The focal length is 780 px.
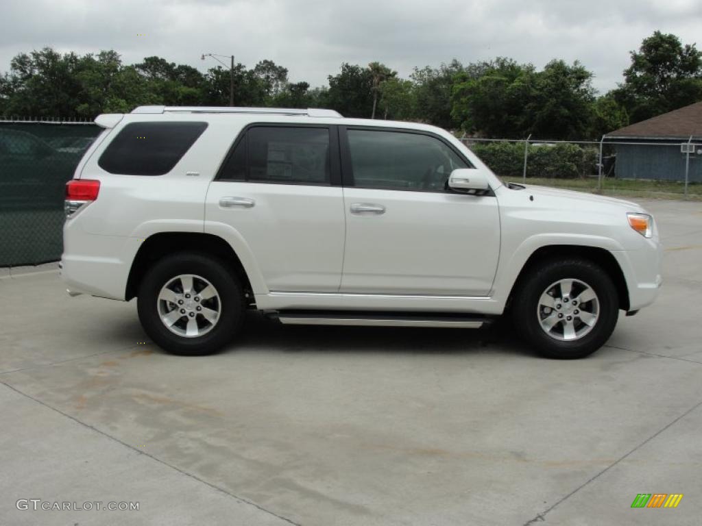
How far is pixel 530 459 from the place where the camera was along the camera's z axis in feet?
14.1

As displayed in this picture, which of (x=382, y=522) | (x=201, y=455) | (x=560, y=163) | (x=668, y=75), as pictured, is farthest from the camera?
(x=668, y=75)

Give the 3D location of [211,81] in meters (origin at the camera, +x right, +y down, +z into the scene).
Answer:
(-11.64, -15.13, 65.19)

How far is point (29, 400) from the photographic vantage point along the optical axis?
16.8 feet

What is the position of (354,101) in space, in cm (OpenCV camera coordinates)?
(35, -1516, 7338)

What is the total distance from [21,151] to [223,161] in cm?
503

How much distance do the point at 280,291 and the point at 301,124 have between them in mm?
1352

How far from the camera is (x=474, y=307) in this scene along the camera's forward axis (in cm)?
619

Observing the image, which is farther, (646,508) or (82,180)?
(82,180)

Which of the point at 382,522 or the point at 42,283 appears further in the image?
the point at 42,283

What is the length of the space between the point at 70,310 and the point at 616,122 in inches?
1826

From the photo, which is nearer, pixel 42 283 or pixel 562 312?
pixel 562 312

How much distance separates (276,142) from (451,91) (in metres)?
63.9

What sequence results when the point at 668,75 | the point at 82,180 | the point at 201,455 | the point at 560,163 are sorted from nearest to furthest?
the point at 201,455
the point at 82,180
the point at 560,163
the point at 668,75

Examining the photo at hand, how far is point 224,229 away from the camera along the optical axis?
6.02 metres

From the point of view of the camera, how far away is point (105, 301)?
8203 millimetres

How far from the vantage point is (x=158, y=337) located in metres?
6.14

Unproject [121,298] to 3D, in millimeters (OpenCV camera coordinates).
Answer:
(-1818, 280, 6191)

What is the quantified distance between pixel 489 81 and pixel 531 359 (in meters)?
46.7

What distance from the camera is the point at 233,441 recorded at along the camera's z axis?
4.50 meters

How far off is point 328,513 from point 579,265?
3.34 m

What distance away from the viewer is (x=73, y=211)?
615 cm

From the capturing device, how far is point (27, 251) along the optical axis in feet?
32.3
